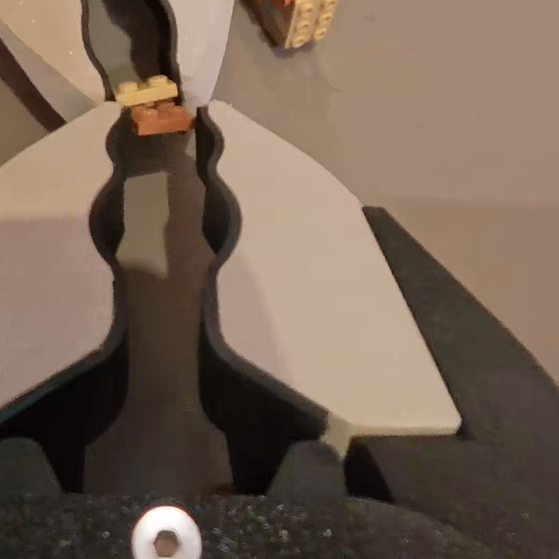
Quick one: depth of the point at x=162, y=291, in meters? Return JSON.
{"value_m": 0.174}
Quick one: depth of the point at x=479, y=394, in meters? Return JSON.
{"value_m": 0.077}
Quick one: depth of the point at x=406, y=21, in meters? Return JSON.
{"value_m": 0.208}
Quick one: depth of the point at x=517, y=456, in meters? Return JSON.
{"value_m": 0.073}
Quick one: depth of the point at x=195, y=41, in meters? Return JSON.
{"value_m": 0.139}
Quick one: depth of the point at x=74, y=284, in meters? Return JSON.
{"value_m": 0.078}
